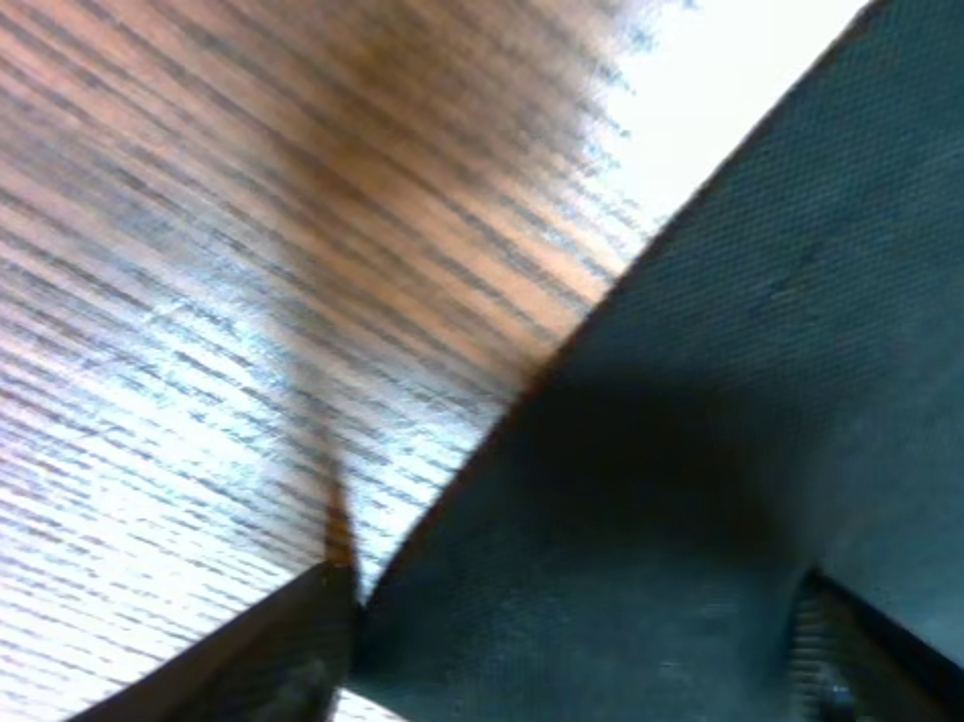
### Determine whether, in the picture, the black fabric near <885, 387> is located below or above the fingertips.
above

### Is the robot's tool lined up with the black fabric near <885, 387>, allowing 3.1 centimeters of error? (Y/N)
N

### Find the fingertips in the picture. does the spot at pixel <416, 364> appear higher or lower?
higher

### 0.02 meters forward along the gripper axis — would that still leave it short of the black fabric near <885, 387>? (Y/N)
N

